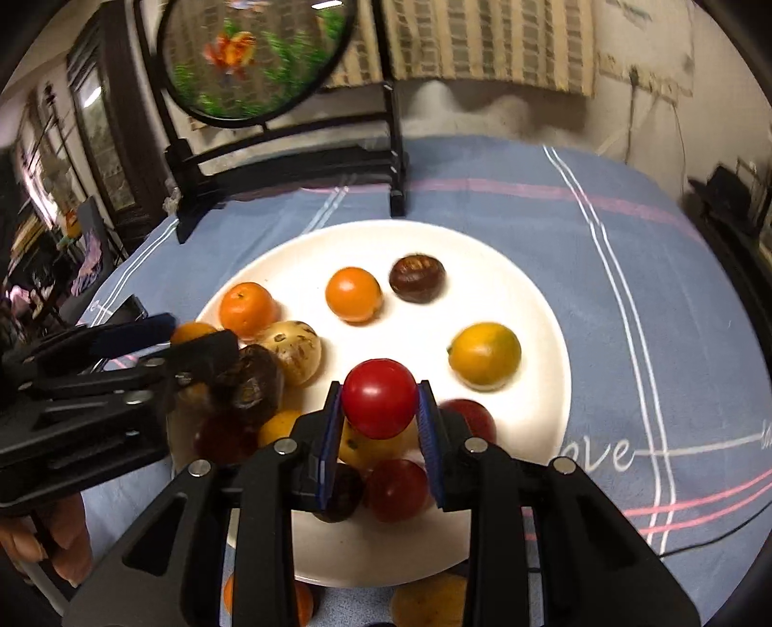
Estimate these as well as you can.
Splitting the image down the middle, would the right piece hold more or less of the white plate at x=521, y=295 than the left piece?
more
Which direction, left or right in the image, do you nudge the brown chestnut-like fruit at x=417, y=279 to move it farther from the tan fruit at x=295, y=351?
right
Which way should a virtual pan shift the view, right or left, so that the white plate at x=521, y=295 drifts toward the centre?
right
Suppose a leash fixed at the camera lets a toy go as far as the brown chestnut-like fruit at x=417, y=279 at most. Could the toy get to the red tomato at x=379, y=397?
yes
